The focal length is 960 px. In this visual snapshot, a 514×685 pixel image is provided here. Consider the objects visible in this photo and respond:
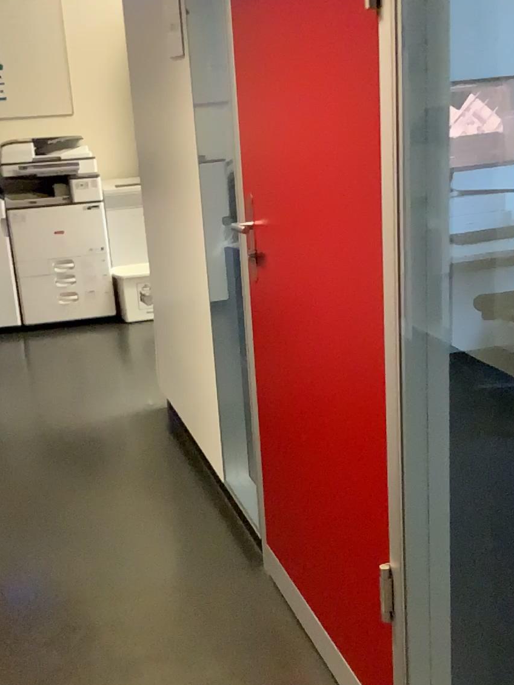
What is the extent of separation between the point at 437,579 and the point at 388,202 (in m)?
0.71

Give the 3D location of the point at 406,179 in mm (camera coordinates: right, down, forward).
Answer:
(247, -268, 1606)

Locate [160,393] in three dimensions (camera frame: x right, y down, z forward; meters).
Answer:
(-0.44, 0.24, 4.44)

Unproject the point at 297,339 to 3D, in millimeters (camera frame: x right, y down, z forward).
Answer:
(96, -8, 2284)

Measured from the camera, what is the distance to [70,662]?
8.04ft

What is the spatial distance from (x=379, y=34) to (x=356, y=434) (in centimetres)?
80

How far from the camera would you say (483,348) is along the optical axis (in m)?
1.73

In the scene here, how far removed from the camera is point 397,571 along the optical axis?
179cm

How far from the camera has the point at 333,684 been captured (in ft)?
7.54

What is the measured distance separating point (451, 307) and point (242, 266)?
3.60 feet

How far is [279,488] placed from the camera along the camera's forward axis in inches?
102

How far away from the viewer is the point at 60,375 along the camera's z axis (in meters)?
4.95

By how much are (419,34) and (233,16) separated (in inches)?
35.8

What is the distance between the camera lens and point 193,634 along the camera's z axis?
2.55 m

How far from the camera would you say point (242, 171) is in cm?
251

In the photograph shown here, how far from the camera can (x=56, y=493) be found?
3.50 meters
